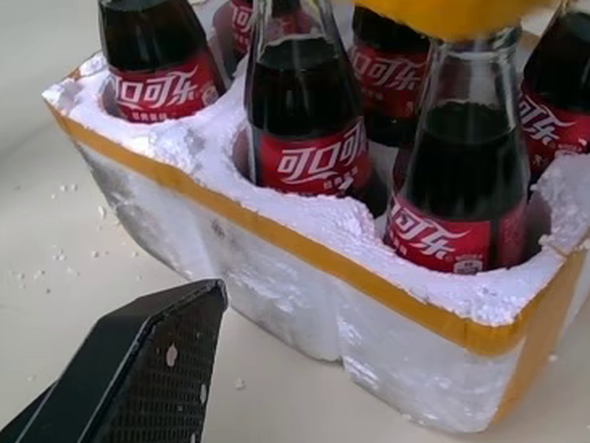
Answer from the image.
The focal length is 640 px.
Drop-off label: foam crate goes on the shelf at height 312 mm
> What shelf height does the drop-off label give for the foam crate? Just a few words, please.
312 mm
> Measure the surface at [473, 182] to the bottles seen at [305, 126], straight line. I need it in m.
0.07 m
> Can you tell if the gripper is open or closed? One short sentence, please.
I can't tell for sure, because only one black finger is clearly in view.
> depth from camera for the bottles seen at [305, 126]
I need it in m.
0.24 m
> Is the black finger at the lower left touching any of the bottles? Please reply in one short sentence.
No, the black finger isn't touching any of the bottles.
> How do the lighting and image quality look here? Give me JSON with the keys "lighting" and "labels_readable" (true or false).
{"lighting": "bright", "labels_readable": true}
